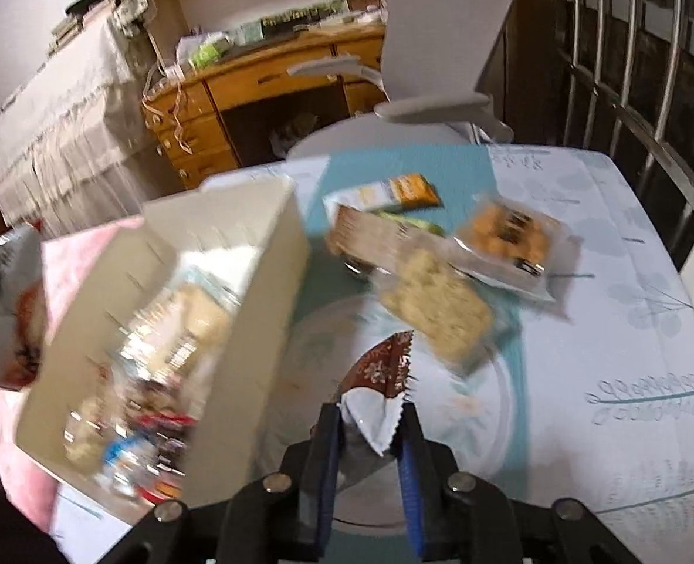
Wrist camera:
Q1. From where this photo was taken, how far away is the point at (256, 335) (cm)?
A1. The distance from the camera to the point at (256, 335) is 26.1 centimetres.

Q2. Determine whether the point at (360, 181) is positioned farther from the camera than the point at (165, 563). Return a boolean.
A2. True

Q3. Quick one: how much further out is the point at (274, 338) than the point at (153, 429) (cm)?
A3. The difference in camera distance, the point at (274, 338) minus the point at (153, 429), is 6.0 centimetres.

